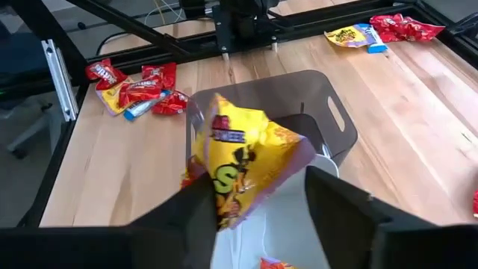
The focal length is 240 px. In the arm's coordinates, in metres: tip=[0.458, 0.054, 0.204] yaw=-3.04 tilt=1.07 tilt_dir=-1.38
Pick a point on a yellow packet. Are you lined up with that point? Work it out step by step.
Yellow packet: at (243, 162)
Going straight down, the gripper lands at: (267, 175)
Offset right in the image ≈ -0.008 m
Offset up in the image ≈ -0.006 m, ignoring height (the point only appears above the landing spot because of the viewpoint)
Image right, in the arm's axes = (cos(yaw), sin(yaw)) = (cos(-3.04), sin(-3.04)) = (-0.995, -0.101)
Image up, in the arm's axes = (-sin(yaw), cos(yaw)) = (0.101, -0.995)
Move = offset right · image right + offset up · image up = -0.008 · (-0.995, -0.101) + (-0.006) · (0.101, -0.995) = (0.007, 0.007) m
Goal = tip + move = (0.458, 0.054) + (0.007, 0.007) = (0.465, 0.061) m
Distance to move = √(0.007² + 0.007²) = 0.010 m
Lined up (within 0.02 m)? 0.010 < 0.02, so yes
